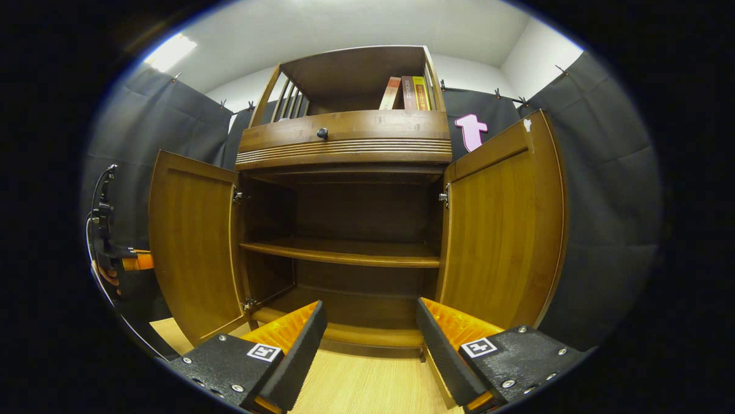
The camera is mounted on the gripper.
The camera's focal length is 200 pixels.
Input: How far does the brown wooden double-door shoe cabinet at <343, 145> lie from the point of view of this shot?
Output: About 42.1 centimetres from the camera.
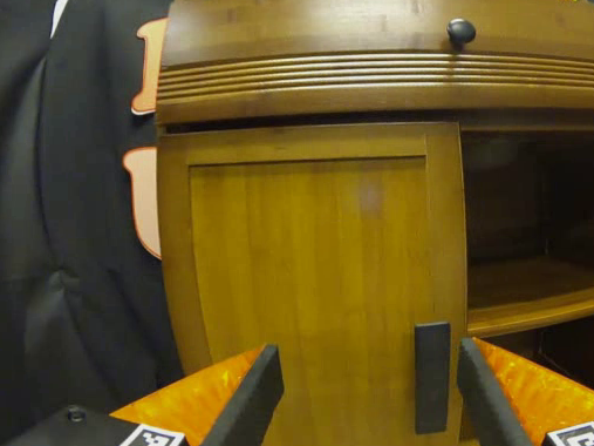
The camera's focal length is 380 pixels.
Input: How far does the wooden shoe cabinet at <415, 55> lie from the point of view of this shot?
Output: About 29.1 centimetres from the camera.
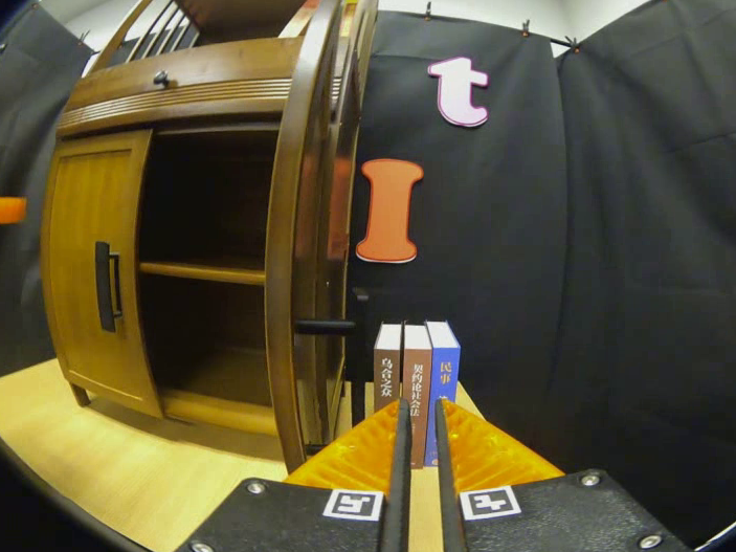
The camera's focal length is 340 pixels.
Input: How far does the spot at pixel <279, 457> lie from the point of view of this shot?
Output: About 56.9 centimetres from the camera.
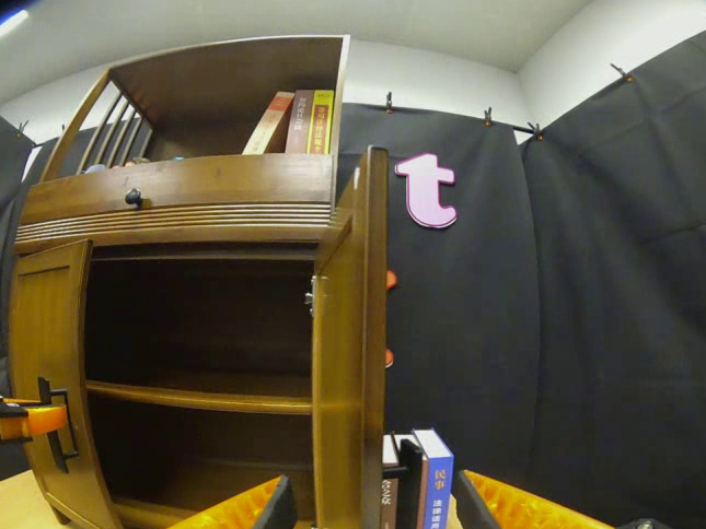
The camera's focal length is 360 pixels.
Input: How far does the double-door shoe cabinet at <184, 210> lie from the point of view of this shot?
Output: About 45.2 centimetres from the camera.
